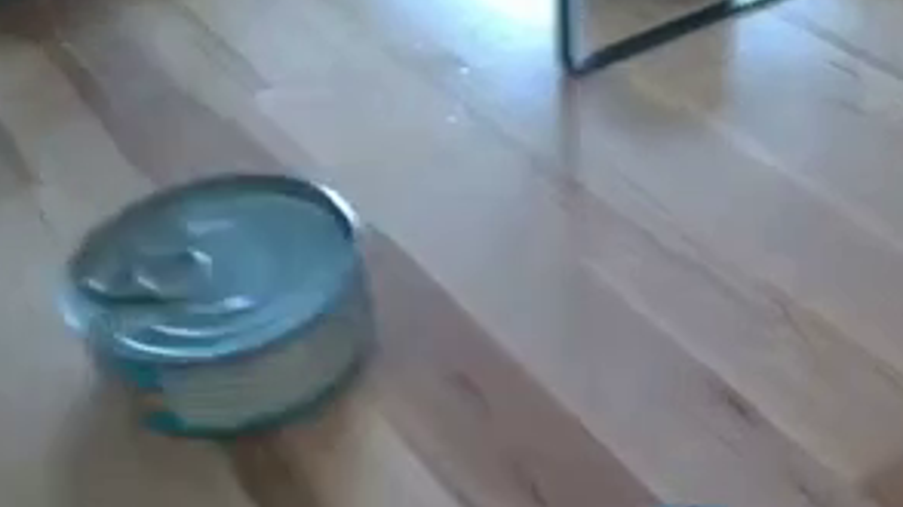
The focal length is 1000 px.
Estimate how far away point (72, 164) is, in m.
0.386
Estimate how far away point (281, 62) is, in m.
0.438
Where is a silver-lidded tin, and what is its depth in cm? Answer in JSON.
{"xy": [216, 293], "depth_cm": 28.3}
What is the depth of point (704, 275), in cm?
33.7
